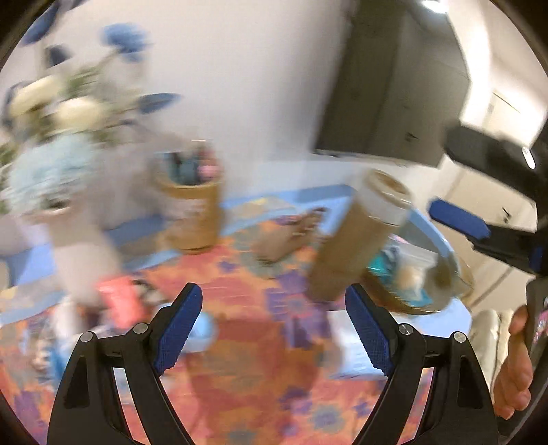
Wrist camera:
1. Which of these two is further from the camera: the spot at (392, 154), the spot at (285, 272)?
the spot at (392, 154)
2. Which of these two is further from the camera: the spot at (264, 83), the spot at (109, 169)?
the spot at (264, 83)
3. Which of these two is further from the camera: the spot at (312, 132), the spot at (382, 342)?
the spot at (312, 132)
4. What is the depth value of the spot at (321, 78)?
about 34.2 cm
